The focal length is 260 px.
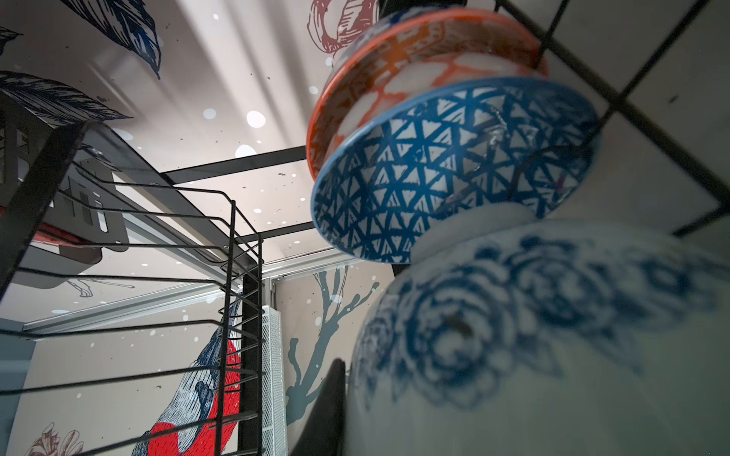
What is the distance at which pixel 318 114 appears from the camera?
0.105m

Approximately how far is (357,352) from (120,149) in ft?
0.598

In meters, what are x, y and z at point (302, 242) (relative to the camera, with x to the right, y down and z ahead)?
(-0.145, 0.041, 0.612)

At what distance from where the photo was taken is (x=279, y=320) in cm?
57.1

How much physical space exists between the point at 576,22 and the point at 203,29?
0.289 meters

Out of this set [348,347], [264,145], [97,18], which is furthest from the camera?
[348,347]

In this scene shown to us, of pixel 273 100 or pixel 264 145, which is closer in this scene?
pixel 273 100

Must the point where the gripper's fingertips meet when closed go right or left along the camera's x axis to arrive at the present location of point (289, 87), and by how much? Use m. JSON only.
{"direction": "left", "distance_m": 0.085}

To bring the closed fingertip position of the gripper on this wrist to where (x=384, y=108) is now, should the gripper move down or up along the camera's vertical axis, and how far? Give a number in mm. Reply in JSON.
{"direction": "up", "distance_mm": 83}

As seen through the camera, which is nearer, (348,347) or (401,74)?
(401,74)

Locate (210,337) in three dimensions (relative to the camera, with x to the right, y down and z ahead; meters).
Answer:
(-0.371, 0.257, 0.620)

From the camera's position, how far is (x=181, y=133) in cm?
32.0

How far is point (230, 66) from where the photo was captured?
26.8 centimetres

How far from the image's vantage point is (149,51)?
0.243 meters

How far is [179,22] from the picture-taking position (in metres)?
0.230

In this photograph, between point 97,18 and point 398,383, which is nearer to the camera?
point 398,383

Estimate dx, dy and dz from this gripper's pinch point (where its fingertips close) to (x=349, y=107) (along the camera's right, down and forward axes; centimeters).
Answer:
(-0.5, -9.4, 0.9)

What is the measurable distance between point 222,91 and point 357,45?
261 millimetres

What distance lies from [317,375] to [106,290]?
516 mm

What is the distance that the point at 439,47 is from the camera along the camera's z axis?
91mm

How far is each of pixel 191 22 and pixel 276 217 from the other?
323mm

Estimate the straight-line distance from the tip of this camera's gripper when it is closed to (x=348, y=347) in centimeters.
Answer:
54.6

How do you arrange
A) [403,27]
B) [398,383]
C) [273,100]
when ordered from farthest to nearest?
[273,100]
[403,27]
[398,383]

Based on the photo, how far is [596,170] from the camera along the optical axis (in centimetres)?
9.5

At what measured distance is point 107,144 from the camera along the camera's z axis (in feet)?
0.485

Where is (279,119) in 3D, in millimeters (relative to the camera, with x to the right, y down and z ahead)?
(-109, -127, 331)

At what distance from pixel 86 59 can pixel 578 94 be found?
0.378 meters
